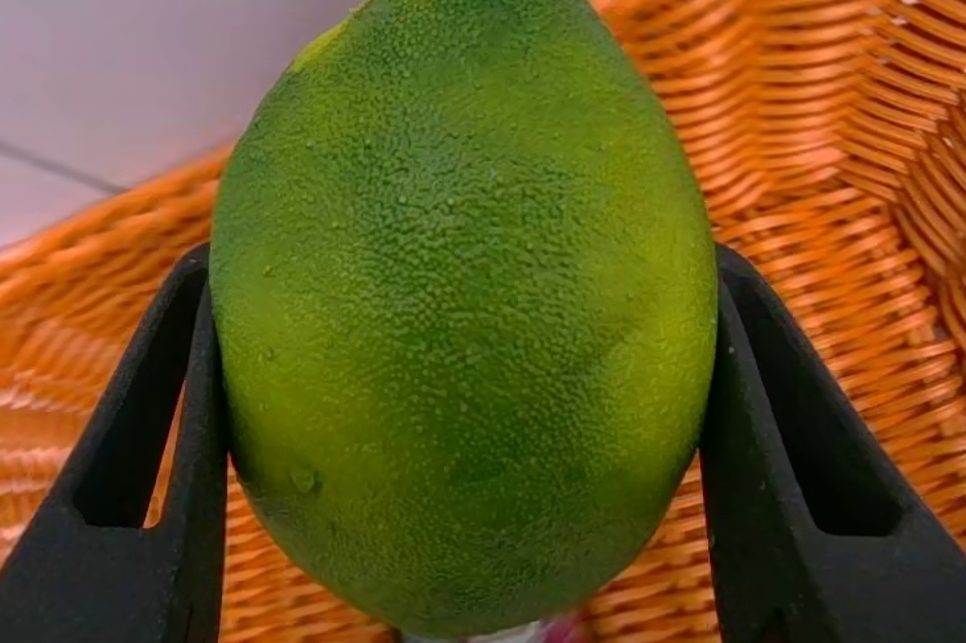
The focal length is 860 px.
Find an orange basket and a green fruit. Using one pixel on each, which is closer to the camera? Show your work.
Orange basket: at (936, 93), depth ≈ 18.6 cm
Green fruit: at (467, 260), depth ≈ 8.2 cm
Compare the depths: 8.2 < 18.6
Closer: green fruit
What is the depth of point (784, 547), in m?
0.080
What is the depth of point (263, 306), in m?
0.091
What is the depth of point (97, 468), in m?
0.090
